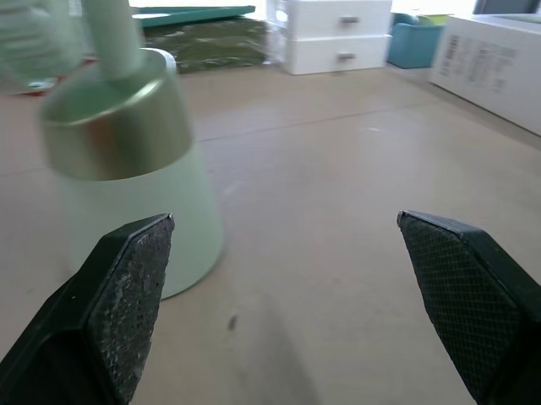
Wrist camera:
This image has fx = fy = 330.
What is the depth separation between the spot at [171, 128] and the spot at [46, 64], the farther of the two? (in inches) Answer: ~10 inches
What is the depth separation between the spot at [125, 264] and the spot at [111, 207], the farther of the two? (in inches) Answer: ~3 inches
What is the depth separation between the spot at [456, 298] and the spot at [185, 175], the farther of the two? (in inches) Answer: ~3 inches
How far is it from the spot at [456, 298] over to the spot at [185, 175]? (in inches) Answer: ~4 inches
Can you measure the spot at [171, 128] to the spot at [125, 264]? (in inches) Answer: ~3 inches
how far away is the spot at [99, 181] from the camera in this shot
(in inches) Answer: ~5 inches
